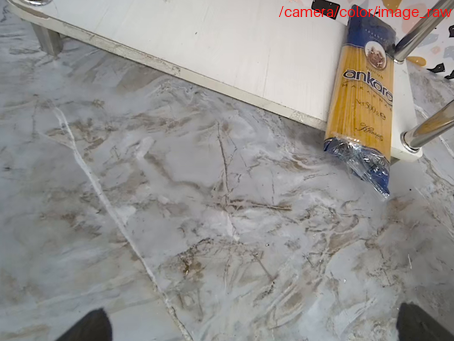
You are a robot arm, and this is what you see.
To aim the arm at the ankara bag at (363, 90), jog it 13.7 cm to the right and 0.0 cm up.
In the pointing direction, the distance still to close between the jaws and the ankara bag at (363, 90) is 29.2 cm.
